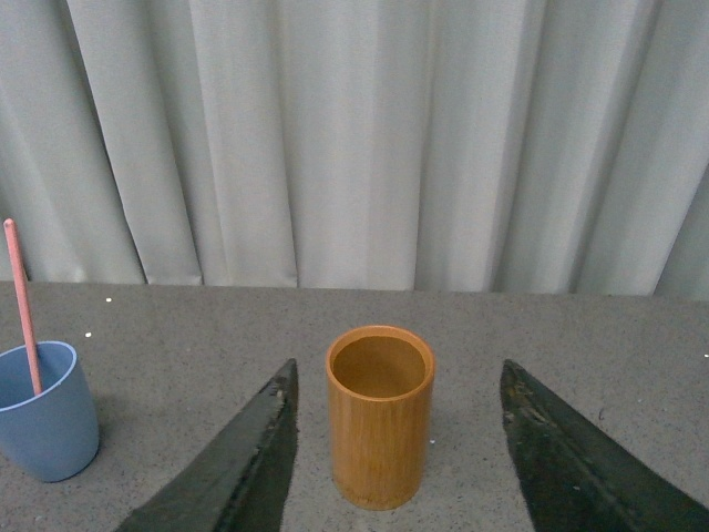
What's the actual width across the cup @ (380,366) (cm)? Roughly is fine.
7cm
